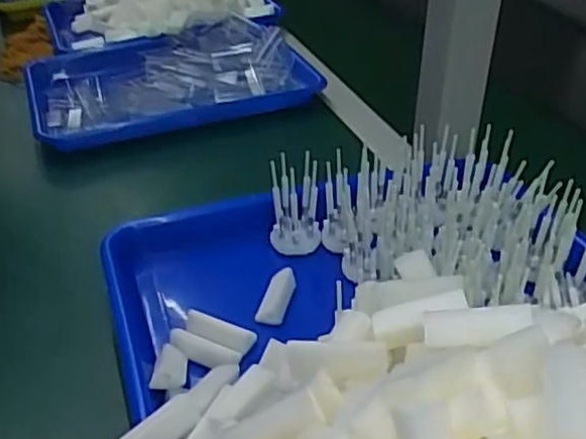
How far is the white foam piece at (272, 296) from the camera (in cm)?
46.7
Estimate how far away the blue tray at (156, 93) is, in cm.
82.5
